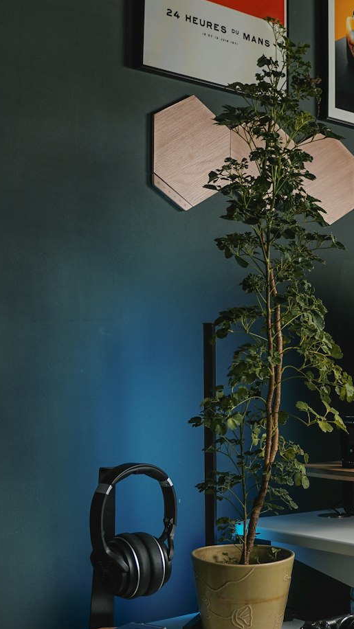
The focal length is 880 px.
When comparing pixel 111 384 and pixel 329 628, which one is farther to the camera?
pixel 111 384

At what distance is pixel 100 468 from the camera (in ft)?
5.36

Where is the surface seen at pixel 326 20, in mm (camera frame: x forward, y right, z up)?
(2444, 416, 814)

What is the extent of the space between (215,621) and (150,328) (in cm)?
67

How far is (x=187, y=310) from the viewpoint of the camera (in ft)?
6.78

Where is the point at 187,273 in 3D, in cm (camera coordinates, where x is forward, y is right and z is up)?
(207, 3, 10)

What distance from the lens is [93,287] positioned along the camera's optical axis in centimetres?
190

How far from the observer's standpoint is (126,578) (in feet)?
4.88

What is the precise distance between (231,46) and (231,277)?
1.85 feet

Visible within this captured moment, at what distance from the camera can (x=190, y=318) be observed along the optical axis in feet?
6.79

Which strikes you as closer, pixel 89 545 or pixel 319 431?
pixel 89 545

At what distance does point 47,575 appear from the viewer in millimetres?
1790

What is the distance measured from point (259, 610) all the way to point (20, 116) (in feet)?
3.53

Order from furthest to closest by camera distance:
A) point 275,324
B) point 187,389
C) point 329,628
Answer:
1. point 187,389
2. point 275,324
3. point 329,628

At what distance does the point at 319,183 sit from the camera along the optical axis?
2.35m

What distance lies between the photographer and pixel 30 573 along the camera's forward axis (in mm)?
1767

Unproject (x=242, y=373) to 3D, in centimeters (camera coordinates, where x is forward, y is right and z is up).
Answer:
(162, 12, -11)

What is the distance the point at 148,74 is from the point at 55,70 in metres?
0.25

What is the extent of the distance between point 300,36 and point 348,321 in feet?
2.58

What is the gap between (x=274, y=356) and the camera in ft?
5.50

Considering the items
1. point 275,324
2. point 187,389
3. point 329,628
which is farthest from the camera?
point 187,389

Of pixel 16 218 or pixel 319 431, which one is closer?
pixel 16 218

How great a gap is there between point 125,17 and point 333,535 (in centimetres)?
124
